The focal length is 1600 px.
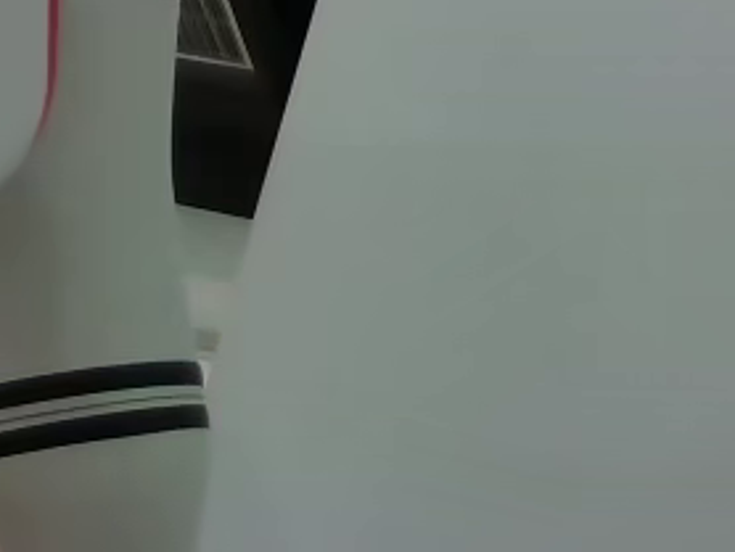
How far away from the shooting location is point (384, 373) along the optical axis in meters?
0.813

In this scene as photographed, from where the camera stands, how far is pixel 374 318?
32.38 inches

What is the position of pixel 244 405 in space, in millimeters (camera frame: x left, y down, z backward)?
(63, 67, -827)

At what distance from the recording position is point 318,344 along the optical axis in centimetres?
82.6

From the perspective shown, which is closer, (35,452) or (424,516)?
(35,452)

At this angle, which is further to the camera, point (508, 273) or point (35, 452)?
point (508, 273)

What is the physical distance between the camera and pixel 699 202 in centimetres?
80.4

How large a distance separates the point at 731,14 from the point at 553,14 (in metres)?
0.093

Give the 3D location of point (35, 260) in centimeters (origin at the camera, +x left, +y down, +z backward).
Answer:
(8.7, -0.4, -42.4)

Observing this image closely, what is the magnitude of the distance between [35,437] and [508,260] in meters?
0.431

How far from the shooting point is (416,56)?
2.851ft

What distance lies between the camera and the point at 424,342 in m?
0.812

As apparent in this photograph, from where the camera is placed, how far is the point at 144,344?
431mm

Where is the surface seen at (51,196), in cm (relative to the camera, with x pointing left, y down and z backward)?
(8.2, -2.1, -42.3)

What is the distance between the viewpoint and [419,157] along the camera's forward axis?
846 mm

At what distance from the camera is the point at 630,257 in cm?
80.3

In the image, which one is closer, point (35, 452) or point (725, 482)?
point (35, 452)

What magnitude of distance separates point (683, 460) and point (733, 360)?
0.055 meters

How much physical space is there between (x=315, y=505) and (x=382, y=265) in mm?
129

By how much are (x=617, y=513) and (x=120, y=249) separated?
1.325 feet

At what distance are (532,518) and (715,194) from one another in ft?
0.619
